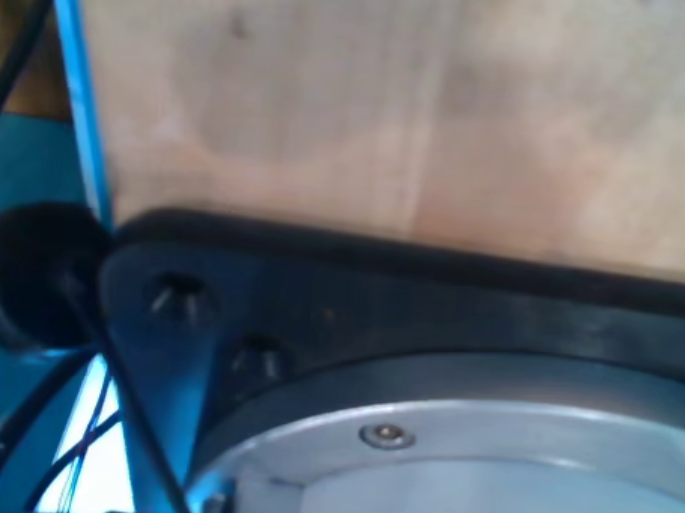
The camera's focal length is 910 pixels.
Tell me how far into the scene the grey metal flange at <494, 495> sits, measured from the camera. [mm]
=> Around 134 millimetres
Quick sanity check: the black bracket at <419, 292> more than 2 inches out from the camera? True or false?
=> True
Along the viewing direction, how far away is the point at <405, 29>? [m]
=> Around 0.101 metres
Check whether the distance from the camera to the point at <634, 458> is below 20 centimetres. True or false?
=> True
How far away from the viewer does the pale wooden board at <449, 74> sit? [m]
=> Around 0.104 metres
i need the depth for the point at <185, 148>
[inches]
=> Around 4.6 inches
